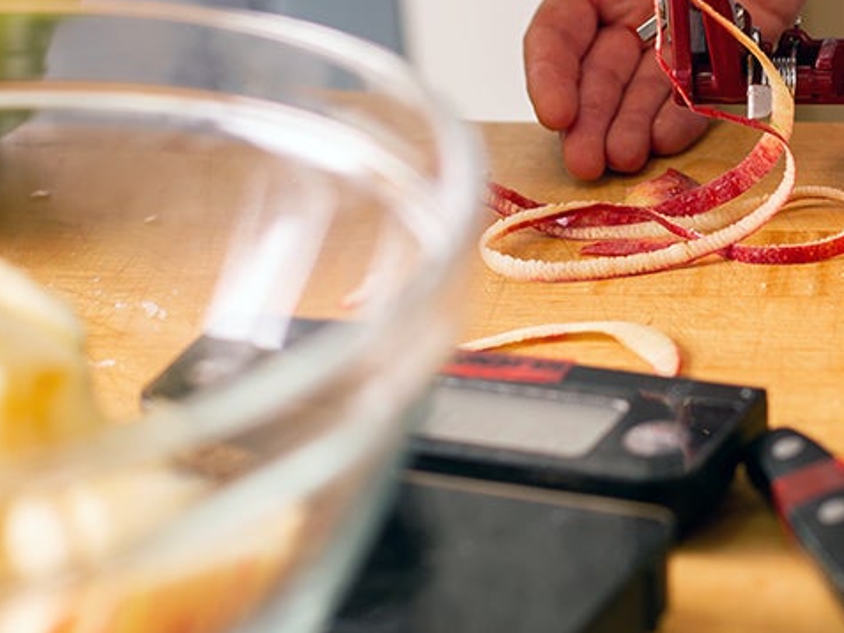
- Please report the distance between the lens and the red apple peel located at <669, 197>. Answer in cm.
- 88.2 cm
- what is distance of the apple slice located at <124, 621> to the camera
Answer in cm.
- 55.2 cm
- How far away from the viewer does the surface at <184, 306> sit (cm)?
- 74.9 cm
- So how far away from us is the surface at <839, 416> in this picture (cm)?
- 75.0 cm
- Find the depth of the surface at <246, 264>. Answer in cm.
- 73.2 cm
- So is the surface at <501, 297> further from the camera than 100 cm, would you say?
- no
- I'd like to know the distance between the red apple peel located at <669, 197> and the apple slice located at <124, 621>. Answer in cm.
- 34.8 cm
